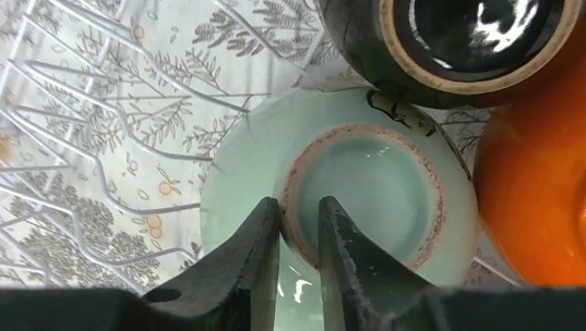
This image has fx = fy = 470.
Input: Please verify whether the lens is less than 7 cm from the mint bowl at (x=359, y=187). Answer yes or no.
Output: no
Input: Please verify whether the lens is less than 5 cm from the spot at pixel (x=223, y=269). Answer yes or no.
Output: no
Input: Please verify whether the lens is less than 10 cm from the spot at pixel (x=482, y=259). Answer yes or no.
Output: no
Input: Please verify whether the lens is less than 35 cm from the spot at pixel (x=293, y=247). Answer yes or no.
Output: yes
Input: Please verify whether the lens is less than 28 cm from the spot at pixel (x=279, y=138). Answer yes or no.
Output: yes
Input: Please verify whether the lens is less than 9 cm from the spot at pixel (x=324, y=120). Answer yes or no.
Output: no
